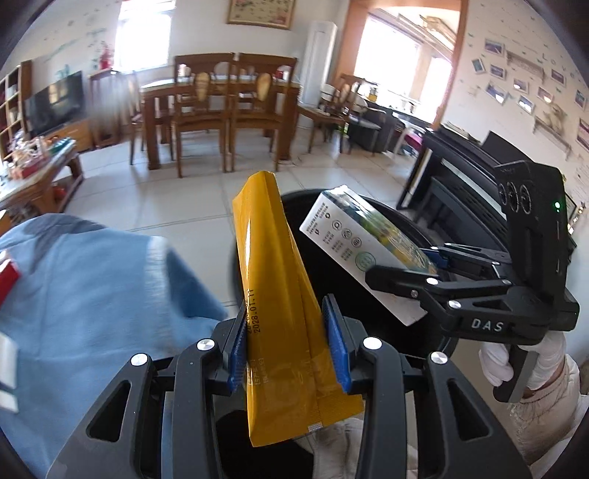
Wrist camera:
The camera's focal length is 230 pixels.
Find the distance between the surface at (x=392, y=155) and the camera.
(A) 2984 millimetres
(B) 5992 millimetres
A

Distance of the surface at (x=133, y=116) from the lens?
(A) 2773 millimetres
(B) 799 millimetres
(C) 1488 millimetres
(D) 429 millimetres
C

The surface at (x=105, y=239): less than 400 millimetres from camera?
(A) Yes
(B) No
A

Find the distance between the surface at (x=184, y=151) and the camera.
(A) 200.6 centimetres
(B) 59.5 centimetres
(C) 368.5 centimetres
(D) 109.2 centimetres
A

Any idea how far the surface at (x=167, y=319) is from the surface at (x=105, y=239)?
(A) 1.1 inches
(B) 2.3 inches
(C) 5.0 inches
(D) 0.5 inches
C

